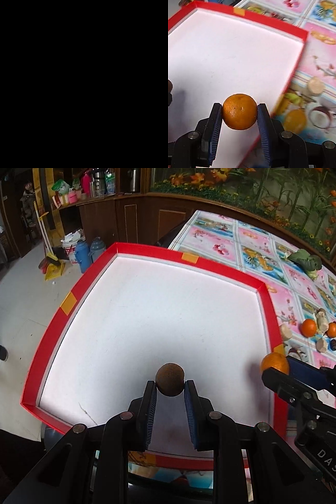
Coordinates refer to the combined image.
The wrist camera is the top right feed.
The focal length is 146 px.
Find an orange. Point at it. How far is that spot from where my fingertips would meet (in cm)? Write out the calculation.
Where the fingertips would meet: pixel (239, 109), depth ~ 12.9 cm
Orange: pixel (239, 114), depth ~ 11.3 cm
Ahead = object depth - fingertip depth = 11.3 - 12.9 = -1.6 cm
Right of the fingertips ~ 0.0 cm
Down from the fingertips ~ 0.0 cm
Distance = sqrt(ahead**2 + right**2 + down**2) = sqrt((-1.6)**2 + 0.0**2 + 0.0**2) = 1.6 cm
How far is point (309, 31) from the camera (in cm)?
25.1
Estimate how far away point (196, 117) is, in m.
0.177
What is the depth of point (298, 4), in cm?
31.4
